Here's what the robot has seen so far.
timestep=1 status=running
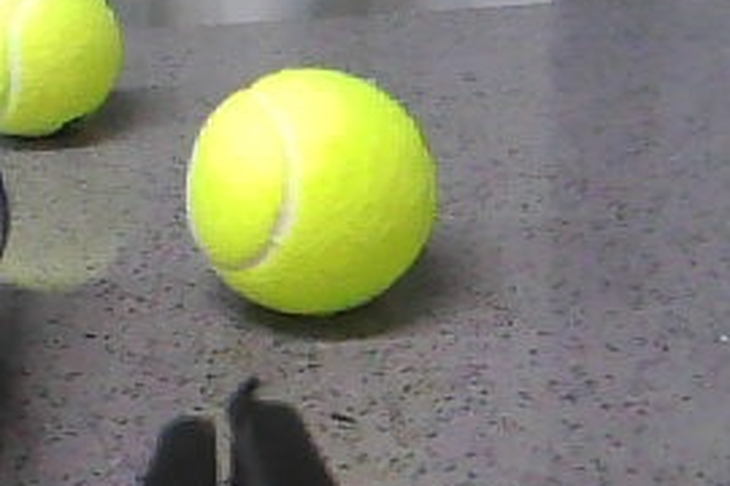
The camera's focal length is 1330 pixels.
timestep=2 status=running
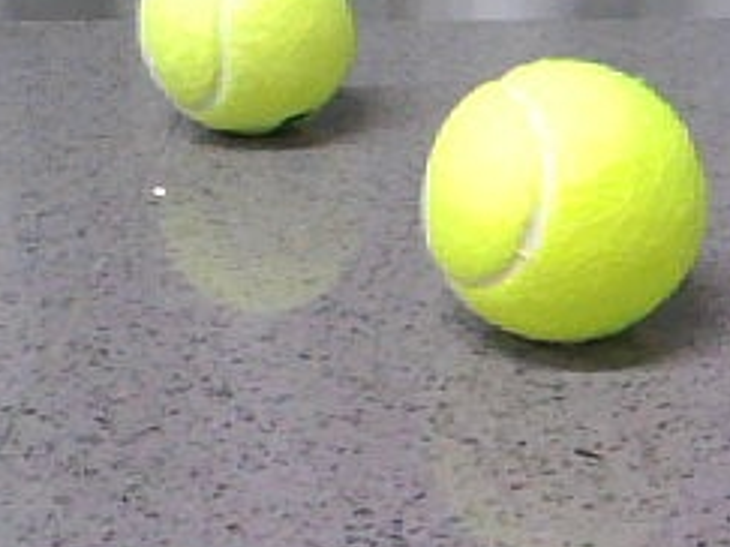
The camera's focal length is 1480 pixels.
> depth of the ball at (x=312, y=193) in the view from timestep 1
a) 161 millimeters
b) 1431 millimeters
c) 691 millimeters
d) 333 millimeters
d
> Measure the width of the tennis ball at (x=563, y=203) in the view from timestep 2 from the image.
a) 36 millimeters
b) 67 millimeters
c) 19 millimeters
b
